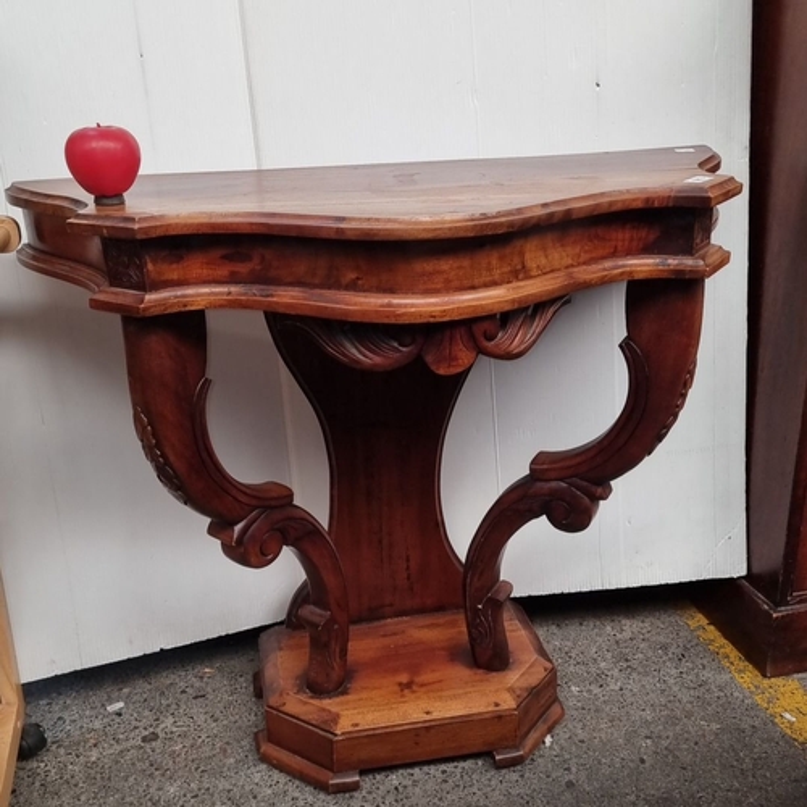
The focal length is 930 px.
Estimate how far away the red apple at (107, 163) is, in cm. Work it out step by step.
Edge pixels: (99, 123), (99, 204)
Physical size ≈ 8.4 cm
Size in pixels = 204 - 123 = 81 px
Distance = focal length * physical size / size in pixels = 930 * 8.4 / 81 = 96.4 cm
